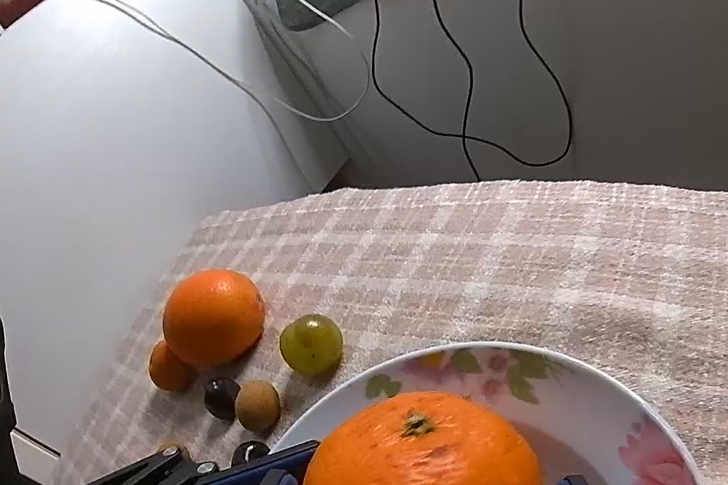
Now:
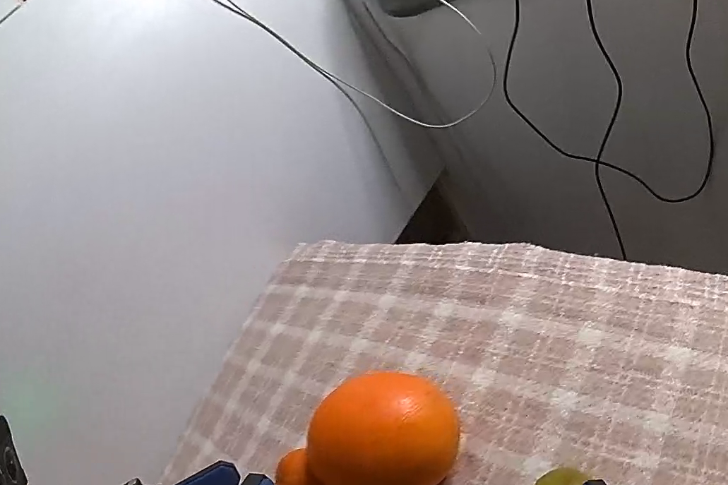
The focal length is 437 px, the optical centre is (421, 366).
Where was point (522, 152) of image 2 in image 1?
[404, 136]
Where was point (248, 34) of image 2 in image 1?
[174, 54]
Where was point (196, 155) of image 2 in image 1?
[130, 150]
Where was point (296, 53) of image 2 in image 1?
[213, 67]
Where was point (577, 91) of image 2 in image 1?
[437, 77]
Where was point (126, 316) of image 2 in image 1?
[71, 272]
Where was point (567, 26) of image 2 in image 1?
[422, 23]
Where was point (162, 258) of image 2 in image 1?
[101, 229]
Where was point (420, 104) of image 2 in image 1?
[322, 103]
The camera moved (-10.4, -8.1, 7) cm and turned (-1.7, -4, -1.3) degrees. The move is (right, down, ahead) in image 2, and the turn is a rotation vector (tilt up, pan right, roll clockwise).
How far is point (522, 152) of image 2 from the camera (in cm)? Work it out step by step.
Same point in image 1: (404, 136)
Lens distortion: too large to triangulate
Estimated depth ≈ 48.9 cm
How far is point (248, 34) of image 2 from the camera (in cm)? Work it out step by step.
Same point in image 1: (174, 54)
Lens distortion: too large to triangulate
Estimated depth ≈ 32.3 cm
